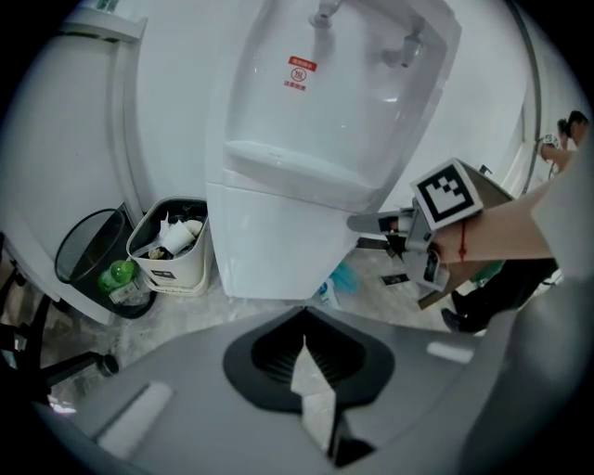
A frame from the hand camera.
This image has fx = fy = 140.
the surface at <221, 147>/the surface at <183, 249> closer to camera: surface at <221, 147>
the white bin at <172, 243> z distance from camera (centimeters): 27.5
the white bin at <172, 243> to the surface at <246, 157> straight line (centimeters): 29.9
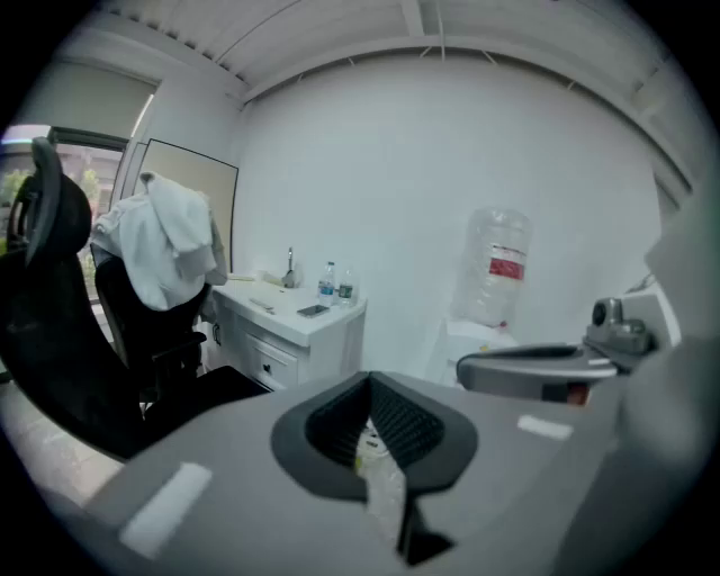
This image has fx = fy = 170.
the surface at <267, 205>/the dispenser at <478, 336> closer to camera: dispenser at <478, 336>
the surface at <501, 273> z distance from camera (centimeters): 49.8
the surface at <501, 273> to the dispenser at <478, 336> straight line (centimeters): 23.6
